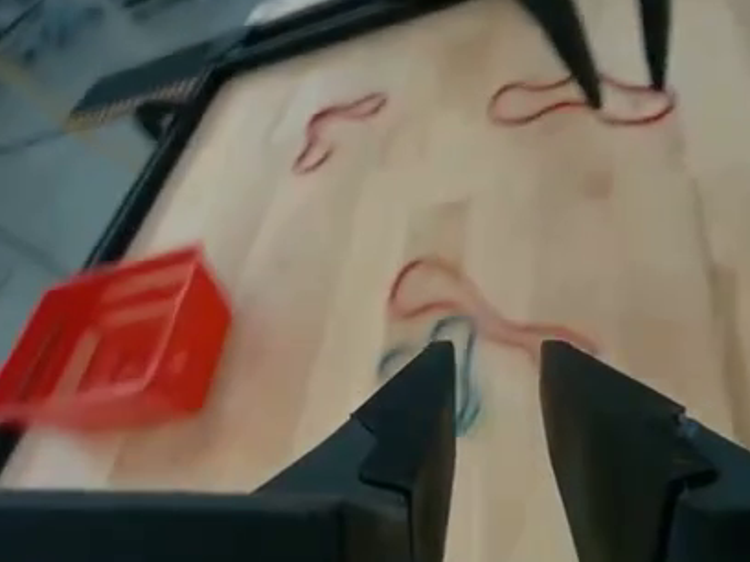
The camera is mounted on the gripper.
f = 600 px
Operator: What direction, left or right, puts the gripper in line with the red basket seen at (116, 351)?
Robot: It's left for the red basket.
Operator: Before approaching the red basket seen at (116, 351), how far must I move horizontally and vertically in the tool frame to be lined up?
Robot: The gripper should go 26.4 centimetres left and 15.8 centimetres down.
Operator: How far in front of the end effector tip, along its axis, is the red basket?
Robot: Close to 31.3 centimetres.
